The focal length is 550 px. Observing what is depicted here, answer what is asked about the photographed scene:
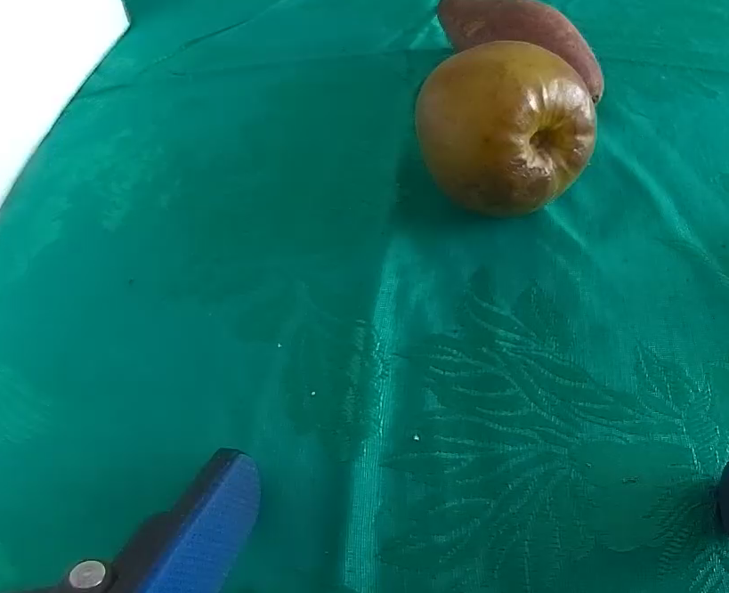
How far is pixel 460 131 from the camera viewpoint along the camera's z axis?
0.125m

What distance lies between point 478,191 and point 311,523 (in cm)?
8.7

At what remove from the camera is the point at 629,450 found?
104 millimetres

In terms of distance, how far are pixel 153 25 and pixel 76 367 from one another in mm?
246

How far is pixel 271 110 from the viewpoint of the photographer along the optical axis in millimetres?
205

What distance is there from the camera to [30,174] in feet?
0.722

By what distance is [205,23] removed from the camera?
280 millimetres

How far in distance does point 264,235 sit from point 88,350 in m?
0.064

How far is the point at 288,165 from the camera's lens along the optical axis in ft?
0.594

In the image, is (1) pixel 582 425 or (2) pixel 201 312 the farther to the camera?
(2) pixel 201 312

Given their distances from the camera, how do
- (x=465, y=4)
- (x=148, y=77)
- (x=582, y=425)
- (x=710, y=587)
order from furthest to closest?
(x=148, y=77) > (x=465, y=4) > (x=582, y=425) > (x=710, y=587)

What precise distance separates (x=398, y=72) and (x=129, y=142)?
11.6 cm

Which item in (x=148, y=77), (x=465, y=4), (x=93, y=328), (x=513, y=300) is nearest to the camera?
(x=513, y=300)

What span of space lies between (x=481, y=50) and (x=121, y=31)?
277mm

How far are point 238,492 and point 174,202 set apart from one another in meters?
0.111

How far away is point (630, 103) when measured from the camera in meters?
0.175

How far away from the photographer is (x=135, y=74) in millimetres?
257

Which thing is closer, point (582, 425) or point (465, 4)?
point (582, 425)

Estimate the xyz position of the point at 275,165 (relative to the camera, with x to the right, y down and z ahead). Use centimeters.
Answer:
(-3.1, -4.4, 18.2)

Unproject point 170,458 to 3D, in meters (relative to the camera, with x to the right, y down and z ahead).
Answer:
(-0.048, 0.038, 0.124)

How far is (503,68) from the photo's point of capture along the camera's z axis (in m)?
0.121

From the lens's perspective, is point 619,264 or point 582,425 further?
point 619,264

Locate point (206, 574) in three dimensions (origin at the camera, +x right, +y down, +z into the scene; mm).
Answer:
(-31, 49, 88)
